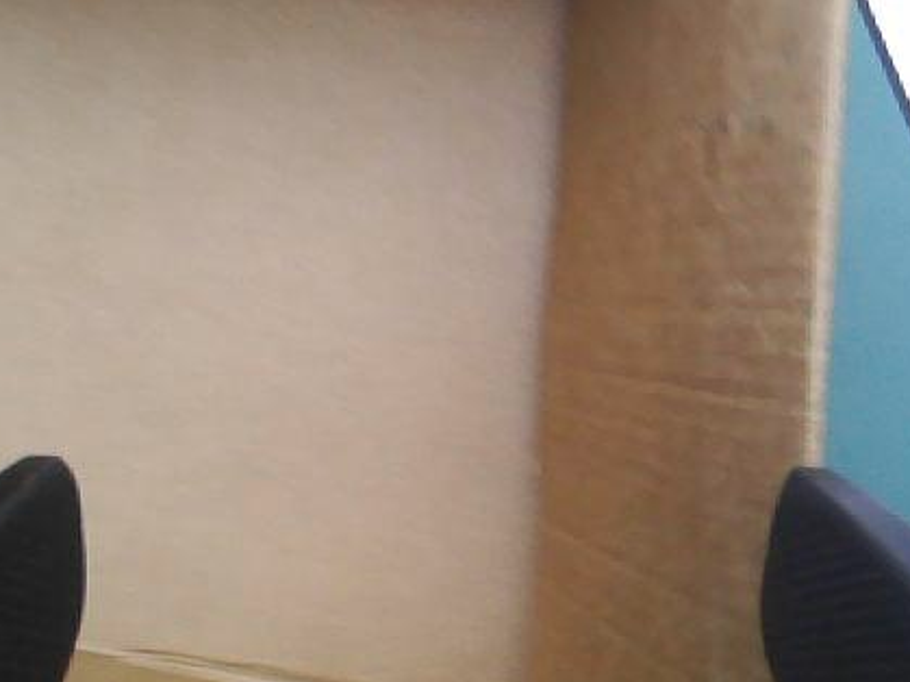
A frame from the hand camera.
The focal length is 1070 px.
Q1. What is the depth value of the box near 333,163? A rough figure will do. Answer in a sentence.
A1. The camera is separated from the box near 333,163 by 11 inches.

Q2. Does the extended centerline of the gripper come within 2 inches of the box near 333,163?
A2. Yes

